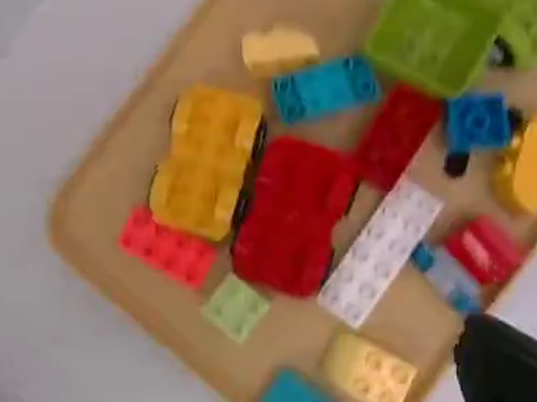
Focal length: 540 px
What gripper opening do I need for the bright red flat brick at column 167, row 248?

1.1 inches

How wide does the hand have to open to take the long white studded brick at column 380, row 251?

1.3 inches

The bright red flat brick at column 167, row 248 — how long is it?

2.6 inches

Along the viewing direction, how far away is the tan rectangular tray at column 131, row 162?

15.4 inches

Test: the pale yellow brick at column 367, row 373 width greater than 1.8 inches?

nope

